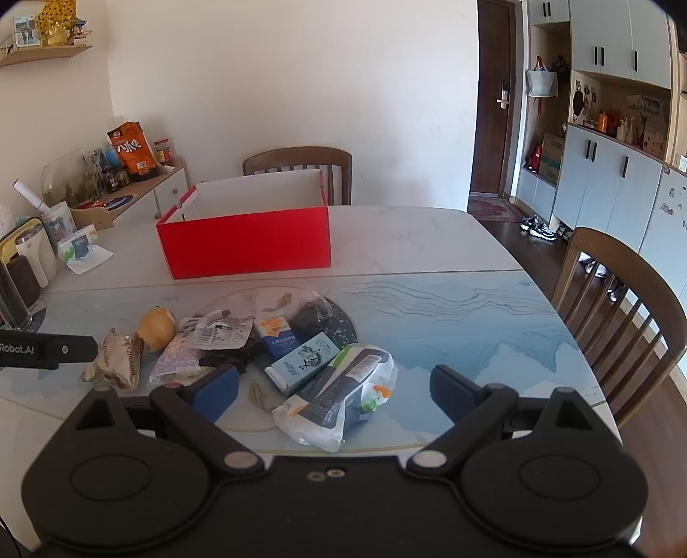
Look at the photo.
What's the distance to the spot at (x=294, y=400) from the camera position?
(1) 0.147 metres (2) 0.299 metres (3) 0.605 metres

(2) 0.299 metres

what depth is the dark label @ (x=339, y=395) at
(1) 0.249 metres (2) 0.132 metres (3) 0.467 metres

(1) 0.249 metres

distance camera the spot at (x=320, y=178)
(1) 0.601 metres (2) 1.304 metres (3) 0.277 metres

(1) 0.601 metres

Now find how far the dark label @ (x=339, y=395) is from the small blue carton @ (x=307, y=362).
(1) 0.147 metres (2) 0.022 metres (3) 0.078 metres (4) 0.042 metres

(3) 0.078 metres

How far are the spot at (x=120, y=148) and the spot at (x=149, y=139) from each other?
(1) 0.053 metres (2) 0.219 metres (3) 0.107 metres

(2) 0.219 metres

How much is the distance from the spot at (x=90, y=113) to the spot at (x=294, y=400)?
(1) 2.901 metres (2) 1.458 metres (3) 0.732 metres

(2) 1.458 metres

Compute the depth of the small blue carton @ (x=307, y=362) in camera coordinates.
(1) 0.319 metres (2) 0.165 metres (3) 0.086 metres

(1) 0.319 metres

